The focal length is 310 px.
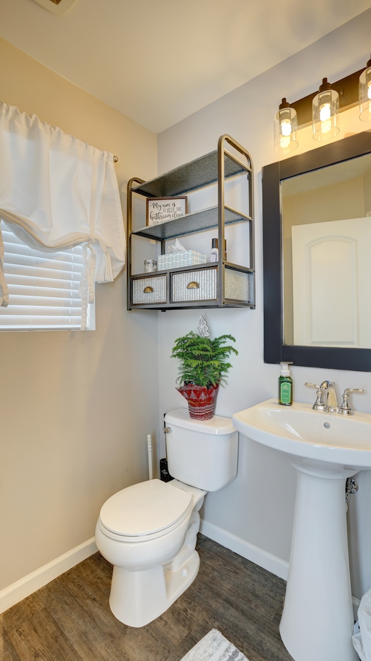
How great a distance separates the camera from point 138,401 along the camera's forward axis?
192 cm

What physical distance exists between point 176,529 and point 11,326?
1.12m

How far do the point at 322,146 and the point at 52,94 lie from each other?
1306 mm

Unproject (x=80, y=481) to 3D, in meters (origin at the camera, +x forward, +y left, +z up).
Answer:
(1.62, 0.55, -0.79)

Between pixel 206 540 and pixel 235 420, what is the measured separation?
1.04m

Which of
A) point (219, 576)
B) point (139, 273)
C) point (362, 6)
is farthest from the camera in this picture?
point (139, 273)

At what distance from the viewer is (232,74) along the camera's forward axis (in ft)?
5.09

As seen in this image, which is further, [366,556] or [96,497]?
[96,497]

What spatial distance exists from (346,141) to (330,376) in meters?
0.97

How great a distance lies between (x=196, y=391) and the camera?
1.61 metres

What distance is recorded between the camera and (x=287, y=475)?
4.77 ft

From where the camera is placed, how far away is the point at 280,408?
1315 millimetres

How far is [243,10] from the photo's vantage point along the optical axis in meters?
1.24

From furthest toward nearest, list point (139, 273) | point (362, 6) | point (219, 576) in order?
point (139, 273)
point (219, 576)
point (362, 6)

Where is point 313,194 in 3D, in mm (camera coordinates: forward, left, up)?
(1384, -570, 605)

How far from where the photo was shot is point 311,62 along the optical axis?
137 centimetres

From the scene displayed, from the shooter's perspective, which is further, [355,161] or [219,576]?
[219,576]

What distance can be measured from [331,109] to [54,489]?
6.88ft

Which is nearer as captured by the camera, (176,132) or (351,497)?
(351,497)

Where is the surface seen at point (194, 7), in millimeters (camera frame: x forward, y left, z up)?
(1221, -35, 1273)

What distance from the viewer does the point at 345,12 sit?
4.02 ft

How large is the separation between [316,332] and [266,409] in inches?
16.0

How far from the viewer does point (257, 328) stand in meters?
1.57
